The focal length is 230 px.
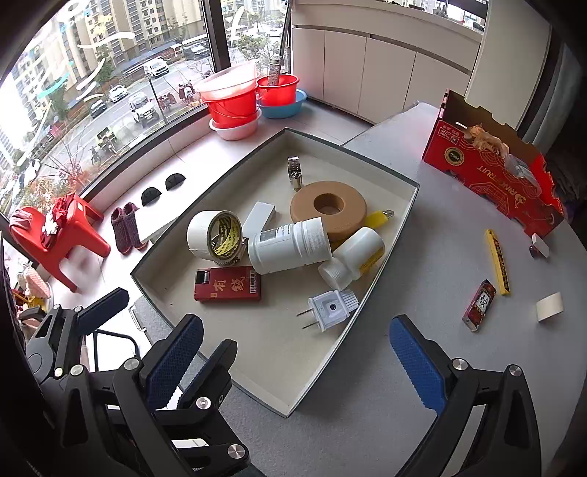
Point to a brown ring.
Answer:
[328,206]

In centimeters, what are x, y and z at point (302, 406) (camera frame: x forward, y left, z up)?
(17.1, -0.5, -14.0)

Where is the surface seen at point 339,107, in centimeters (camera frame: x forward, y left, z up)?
(127.5, -29.0, 96.1)

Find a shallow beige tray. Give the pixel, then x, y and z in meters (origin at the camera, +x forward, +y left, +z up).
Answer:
[279, 349], at (0.194, 0.015, -0.090)

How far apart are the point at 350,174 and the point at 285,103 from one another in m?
1.273

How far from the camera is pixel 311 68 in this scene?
45.68 inches

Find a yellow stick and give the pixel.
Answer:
[497, 262]

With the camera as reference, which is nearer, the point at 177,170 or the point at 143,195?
the point at 143,195

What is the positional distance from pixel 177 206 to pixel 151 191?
0.154 meters

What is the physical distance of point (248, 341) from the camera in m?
0.197

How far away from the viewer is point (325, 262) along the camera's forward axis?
0.201 metres

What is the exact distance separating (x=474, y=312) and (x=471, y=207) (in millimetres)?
178

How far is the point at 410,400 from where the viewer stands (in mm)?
164

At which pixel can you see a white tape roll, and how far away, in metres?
(206, 235), 0.181 metres

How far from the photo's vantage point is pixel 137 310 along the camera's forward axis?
210 millimetres

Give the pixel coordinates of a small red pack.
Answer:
[481, 305]

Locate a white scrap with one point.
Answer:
(549, 306)

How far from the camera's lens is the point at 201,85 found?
34.23 inches

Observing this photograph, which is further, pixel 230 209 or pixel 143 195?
pixel 143 195

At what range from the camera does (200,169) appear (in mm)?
1118

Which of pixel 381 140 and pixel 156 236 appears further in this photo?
pixel 156 236

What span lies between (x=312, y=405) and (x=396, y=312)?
12.3cm

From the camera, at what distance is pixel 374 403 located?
0.550ft
